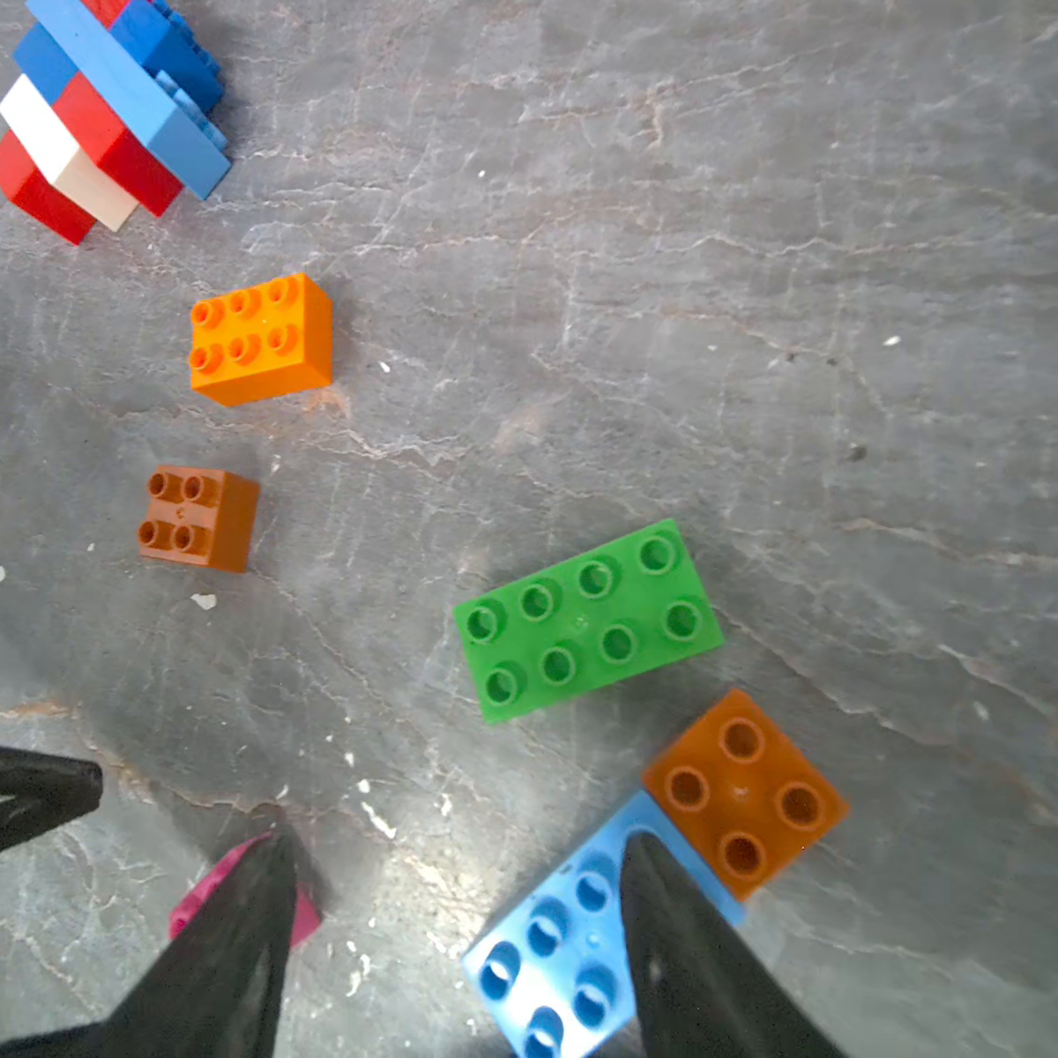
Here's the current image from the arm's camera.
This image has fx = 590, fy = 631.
**Determine the length of the green brick at (607, 614). I need it in meters. Just the number.**
0.063

**Determine the distance from the orange brick at (755, 806) to the light blue brick at (549, 964). I need it in meters. Just the number.**
0.061

**Range to the light blue brick at (549, 964)? I need it in meters. Just the number.**
0.144

